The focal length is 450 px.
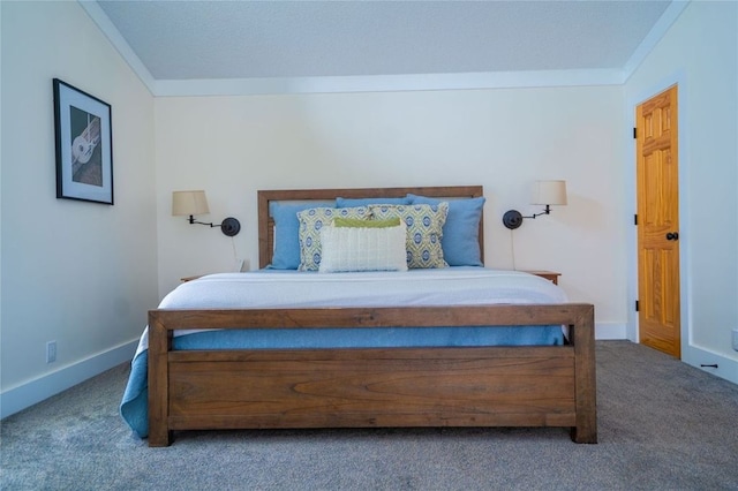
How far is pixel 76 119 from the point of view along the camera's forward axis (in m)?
2.69

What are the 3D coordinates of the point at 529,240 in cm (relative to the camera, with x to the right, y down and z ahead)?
(129, -4, 359)

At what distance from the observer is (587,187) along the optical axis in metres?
3.57

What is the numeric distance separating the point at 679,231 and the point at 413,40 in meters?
2.23

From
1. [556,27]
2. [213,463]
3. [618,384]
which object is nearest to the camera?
[213,463]

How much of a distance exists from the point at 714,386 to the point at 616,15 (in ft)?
7.90

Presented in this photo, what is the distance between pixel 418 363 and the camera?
171 centimetres

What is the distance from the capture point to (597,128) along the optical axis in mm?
3576

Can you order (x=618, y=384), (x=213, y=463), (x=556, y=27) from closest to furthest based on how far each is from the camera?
1. (x=213, y=463)
2. (x=618, y=384)
3. (x=556, y=27)

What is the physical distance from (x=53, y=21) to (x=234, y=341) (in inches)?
87.1

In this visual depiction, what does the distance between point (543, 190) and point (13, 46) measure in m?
3.32

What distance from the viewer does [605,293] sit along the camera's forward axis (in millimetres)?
3557

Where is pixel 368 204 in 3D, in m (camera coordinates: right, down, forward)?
(0.00, -0.30, 3.29)

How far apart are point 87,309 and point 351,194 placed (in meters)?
1.98

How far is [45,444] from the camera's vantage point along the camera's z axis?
1.82 meters

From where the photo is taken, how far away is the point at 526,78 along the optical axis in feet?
11.7

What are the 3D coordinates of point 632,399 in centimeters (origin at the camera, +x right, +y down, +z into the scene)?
(131, 76, 221)

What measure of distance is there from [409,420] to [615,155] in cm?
294

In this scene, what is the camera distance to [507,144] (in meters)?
3.60

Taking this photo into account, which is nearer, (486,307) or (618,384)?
(486,307)

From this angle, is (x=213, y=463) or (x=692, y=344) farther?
(x=692, y=344)

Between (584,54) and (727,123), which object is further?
(584,54)

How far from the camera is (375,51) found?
3.33 m
